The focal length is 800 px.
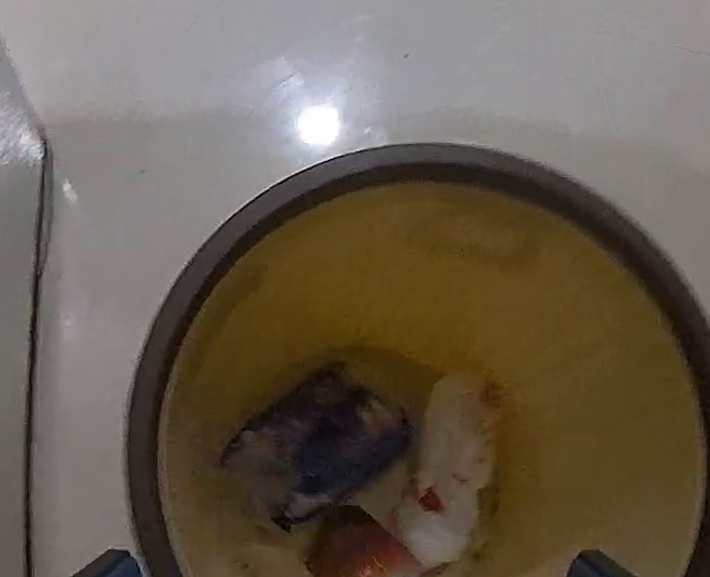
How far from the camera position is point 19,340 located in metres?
0.474

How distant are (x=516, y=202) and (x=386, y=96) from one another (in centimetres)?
31.1

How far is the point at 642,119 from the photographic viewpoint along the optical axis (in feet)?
2.184

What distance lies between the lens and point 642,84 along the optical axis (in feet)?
2.221

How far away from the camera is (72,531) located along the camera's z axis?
0.504 metres

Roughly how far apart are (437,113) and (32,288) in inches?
13.26

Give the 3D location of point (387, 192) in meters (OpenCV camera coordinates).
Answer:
(0.014, -0.040, 0.339)

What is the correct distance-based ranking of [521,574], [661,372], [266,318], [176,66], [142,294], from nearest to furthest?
[661,372]
[266,318]
[521,574]
[142,294]
[176,66]

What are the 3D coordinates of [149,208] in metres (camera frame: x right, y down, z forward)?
(-0.150, -0.060, 0.576)

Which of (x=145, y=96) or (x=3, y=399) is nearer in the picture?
(x=3, y=399)

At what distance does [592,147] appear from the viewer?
2.128ft

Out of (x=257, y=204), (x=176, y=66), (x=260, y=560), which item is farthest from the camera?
(x=176, y=66)

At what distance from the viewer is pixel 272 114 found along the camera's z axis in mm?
612

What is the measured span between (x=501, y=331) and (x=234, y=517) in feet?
0.693

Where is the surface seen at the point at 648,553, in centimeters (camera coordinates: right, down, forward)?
(13.6, 12.0, 33.8)

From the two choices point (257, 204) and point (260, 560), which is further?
point (260, 560)

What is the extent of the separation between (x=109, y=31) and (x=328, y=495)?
40.5 cm

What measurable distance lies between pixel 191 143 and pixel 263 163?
57mm

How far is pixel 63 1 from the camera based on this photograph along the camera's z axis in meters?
0.616

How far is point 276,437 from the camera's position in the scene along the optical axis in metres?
0.513

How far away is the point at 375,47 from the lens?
2.110ft

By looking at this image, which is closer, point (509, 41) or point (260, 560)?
point (260, 560)

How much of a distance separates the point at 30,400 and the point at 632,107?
543 millimetres
